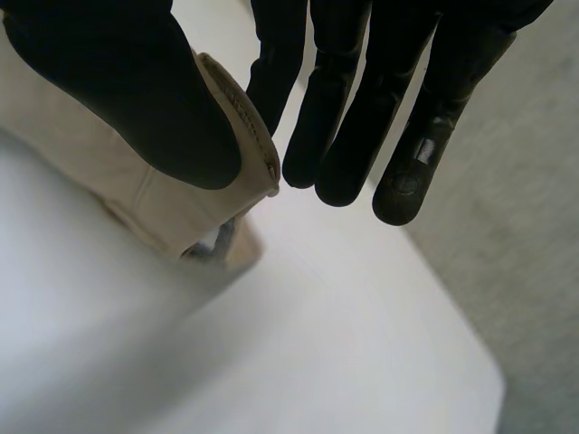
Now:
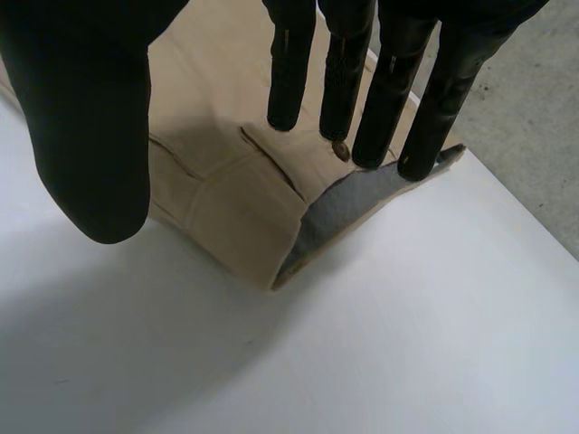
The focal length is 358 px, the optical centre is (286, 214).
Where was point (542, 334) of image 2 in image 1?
[402, 360]
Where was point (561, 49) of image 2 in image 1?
[456, 166]
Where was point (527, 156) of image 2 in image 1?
[433, 233]
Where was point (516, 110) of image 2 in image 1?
[428, 200]
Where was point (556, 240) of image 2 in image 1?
[447, 293]
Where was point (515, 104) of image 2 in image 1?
[427, 196]
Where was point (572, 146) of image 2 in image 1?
[459, 231]
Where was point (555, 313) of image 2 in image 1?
[418, 347]
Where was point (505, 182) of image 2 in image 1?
[418, 248]
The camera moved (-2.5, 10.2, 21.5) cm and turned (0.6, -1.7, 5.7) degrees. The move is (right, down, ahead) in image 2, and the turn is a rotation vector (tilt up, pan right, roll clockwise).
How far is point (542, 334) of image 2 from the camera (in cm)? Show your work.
Same point in image 1: (402, 360)
Lens distortion: small
With the camera's turn undone = (402, 360) rotated by (-0.6, 1.7, -5.7) degrees = (429, 353)
Disparity in x = 429 - 542 = -113 px
Pixels from centre = 429 - 286 = 143 px
Depth = (focal length · move right - pixels from centre · move ahead) / disparity = (358 · (-2.5) - 143 · 21.5) / (-113) = (-895 - 3074.5) / (-113) = -3969.5 / (-113) = 35.1 cm
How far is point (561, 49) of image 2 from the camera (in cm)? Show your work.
Same point in image 1: (456, 166)
Lens distortion: small
With the camera's turn undone = (456, 166) rotated by (-0.6, 1.7, -5.7) degrees = (463, 152)
Disparity in y = 152 - 49 = 103 px
Pixels from centre = 152 - 214 = -62 px
Depth = (focal length · move down - pixels from centre · move ahead) / disparity = (358 · 10.2 - (-62) · 21.5) / 103 = (3651.6 - (-1333)) / 103 = 4984.6 / 103 = 48.4 cm
